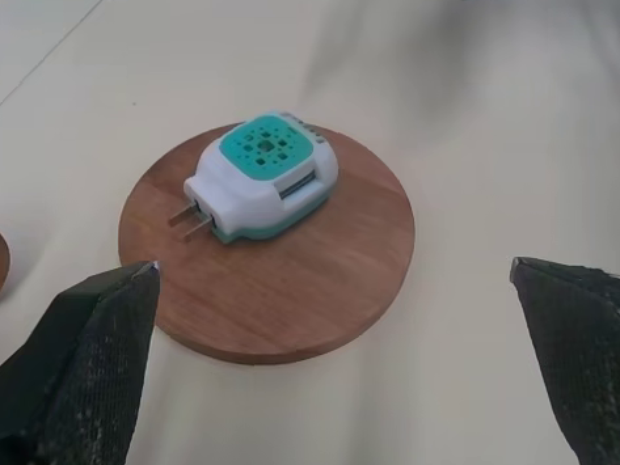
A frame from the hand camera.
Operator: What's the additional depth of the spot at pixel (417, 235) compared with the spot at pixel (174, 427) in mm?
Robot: I'd say 57 mm.
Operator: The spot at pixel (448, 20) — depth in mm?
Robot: Its depth is about 373 mm.
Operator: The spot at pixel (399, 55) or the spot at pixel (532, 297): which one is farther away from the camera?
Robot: Looks like the spot at pixel (399, 55).
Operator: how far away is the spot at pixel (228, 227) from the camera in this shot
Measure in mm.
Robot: Somewhere near 216 mm.
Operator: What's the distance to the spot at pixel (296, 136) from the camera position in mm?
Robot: Maybe 229 mm.
